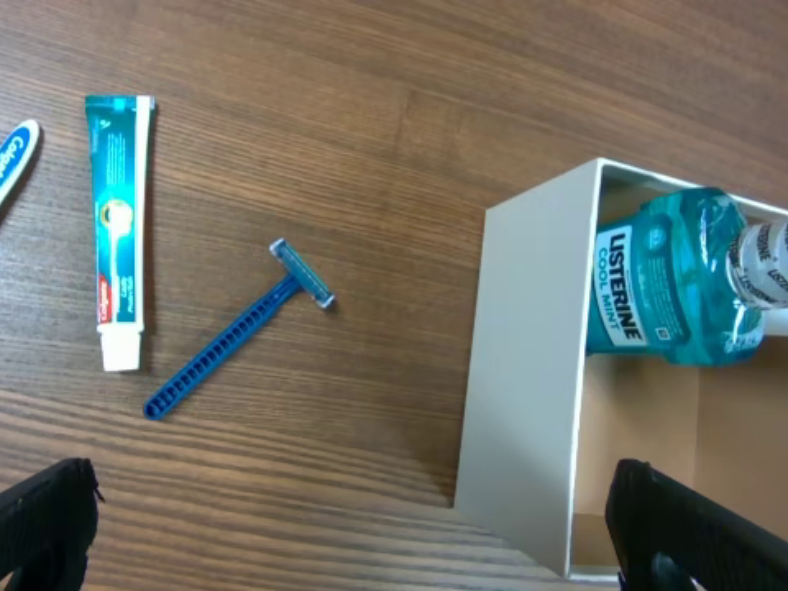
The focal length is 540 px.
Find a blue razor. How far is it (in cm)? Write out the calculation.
Position in the image: (301, 279)
Endpoints: (144, 415), (308, 268)
Size in the image = √((308 − 144)² + (415 − 268)²) = 220 px
Actual size ≈ 11.1 cm
Depth = focal length × actual size / size in the image = 540 × 11.1 / 220 = 27.2 cm
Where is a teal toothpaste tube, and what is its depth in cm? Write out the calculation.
Position in the image: (119, 114)
Endpoints: (119, 96), (119, 370)
Size in the image = 370 − 96 = 274 px
Actual size ≈ 14.2 cm
Depth = focal length × actual size / size in the image = 540 × 14.2 / 274 = 28.0 cm
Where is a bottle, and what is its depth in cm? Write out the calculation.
Position in the image: (695, 270)
Endpoints: (725, 362), (738, 209)
Size in the image = √((738 − 725)² + (362 − 209)²) = 154 px
Actual size ≈ 6.3 cm
Depth = focal length × actual size / size in the image = 540 × 6.3 / 154 = 22.1 cm
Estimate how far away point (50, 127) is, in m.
0.272
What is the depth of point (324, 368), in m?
0.300
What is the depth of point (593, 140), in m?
0.369
